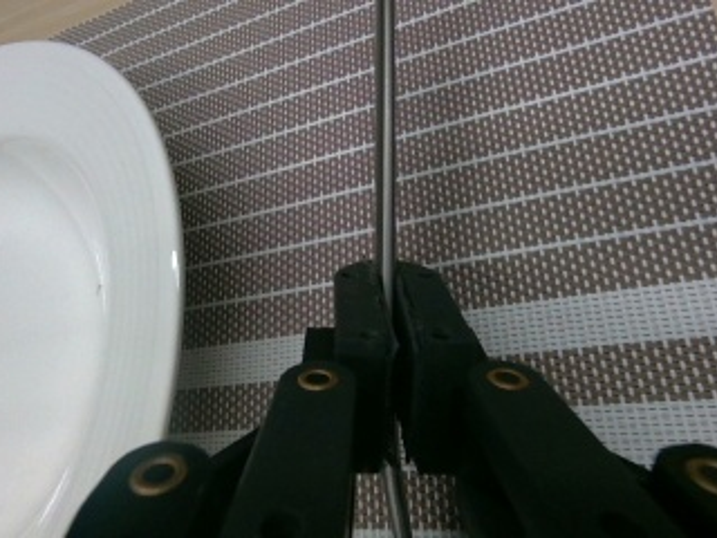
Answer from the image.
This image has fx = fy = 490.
**How far apart are the glossy white round plate at pixel (10, 326) and the spot at (639, 393) in real space, point to point? No need to be exact.**
18 cm

**What's the length of the vector from the spot at (184, 79) to the brown-and-white striped woven placemat at pixel (583, 191)? No need to be exact.**
14 cm

**Distance, the spot at (108, 247) to the spot at (688, 169)? No need to be exact.**
14 cm

**How far from the spot at (131, 444) is the spot at (395, 503)? No need to be exact.**
5 cm

**I'd like the distance from the camera to the glossy white round plate at pixel (10, 326). No need to be exact.**
16 cm

**How far away from the viewer does the spot at (108, 247) sit? No need to be exact.**
12 cm

